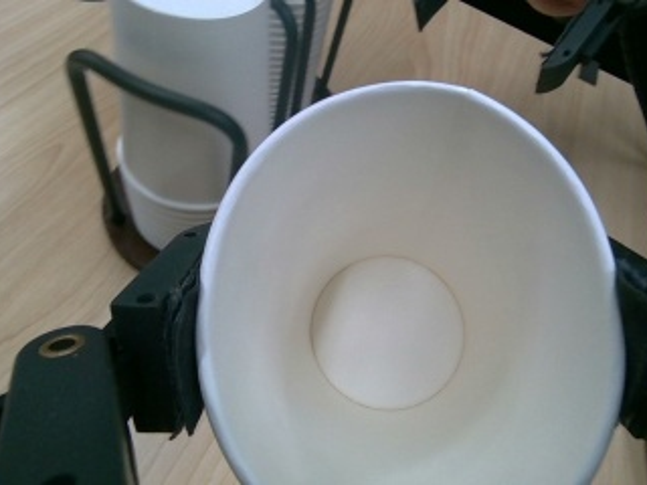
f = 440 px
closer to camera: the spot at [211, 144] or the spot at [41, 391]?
The spot at [41, 391].
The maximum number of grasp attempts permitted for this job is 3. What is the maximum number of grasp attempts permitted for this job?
The maximum permitted is 3 grasp attempts.
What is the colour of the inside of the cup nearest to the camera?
White.
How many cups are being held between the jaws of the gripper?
The gripper is holding one cup.
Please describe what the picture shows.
The picture shows an empty white cup held between the dark jaws of a gripper, with stacked white cups in a dark wire holder on a wooden surface behind it.
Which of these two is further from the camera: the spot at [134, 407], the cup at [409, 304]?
The cup at [409, 304].
